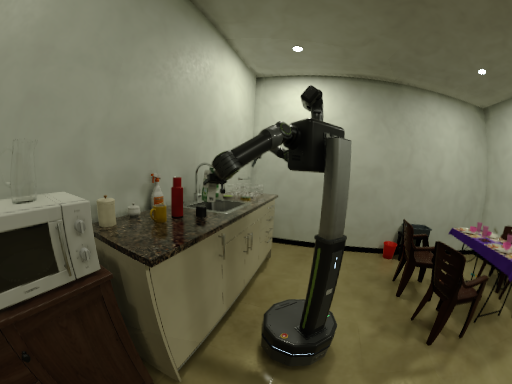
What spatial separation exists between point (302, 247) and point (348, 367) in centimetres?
227.7

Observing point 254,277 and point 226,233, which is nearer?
point 226,233

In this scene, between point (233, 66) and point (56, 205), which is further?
point (233, 66)

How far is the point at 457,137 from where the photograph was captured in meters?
2.028

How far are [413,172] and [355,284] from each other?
6.650 ft

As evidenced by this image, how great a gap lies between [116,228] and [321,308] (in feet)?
3.899

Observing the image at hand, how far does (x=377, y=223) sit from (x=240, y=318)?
8.263 feet

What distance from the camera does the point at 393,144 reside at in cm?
250.6

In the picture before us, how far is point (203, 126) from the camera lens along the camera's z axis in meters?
1.850

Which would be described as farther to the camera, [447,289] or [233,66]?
[233,66]

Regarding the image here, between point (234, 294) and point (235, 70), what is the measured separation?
2664 mm

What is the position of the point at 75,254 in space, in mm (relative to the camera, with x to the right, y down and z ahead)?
(-587, 203, 421)

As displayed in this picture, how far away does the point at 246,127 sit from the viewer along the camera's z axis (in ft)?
9.601

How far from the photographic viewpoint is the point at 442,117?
210.3 centimetres

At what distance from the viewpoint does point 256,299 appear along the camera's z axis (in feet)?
5.588

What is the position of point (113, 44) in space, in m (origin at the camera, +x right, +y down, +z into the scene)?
(-0.873, -0.903, 0.725)

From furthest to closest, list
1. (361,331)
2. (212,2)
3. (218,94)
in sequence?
(218,94)
(212,2)
(361,331)

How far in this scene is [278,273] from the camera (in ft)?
7.333

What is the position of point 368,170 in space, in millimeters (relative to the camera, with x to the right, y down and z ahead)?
(1751, -335, 2691)

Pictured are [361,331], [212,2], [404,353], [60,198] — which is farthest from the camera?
[212,2]

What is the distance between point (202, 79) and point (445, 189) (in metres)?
3.959

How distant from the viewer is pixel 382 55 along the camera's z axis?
1.754 metres

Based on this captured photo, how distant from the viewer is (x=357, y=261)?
2.500 metres
